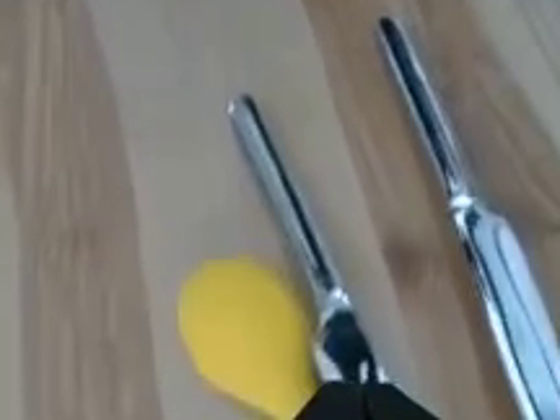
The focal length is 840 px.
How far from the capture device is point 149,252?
1.042ft

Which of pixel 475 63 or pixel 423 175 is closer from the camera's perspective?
pixel 423 175

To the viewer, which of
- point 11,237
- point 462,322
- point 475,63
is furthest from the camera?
point 475,63

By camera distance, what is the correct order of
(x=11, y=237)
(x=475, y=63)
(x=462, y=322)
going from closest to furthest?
(x=462, y=322) → (x=11, y=237) → (x=475, y=63)

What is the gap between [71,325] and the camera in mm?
301

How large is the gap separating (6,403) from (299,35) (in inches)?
7.97

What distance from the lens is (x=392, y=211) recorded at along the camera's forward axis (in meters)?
0.32

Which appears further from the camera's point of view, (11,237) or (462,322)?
(11,237)

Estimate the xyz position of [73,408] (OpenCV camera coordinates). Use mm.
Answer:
(-70, 67, 282)

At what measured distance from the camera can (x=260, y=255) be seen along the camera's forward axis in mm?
313

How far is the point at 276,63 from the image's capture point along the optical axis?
374mm

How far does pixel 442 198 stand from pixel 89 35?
18.2 cm

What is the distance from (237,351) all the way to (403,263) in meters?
0.07

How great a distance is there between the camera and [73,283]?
0.31 meters

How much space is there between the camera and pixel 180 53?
15.07 inches

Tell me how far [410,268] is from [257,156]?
75 millimetres

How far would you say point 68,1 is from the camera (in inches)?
16.14

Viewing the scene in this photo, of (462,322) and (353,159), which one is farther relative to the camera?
(353,159)

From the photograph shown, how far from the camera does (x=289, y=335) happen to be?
0.28 meters

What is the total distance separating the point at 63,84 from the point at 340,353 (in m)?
0.18

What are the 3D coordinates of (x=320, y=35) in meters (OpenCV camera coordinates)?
(0.018, -0.077, 0.383)

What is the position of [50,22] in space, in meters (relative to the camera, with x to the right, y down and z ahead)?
(-0.107, -0.087, 0.402)

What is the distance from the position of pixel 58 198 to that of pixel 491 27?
200 millimetres
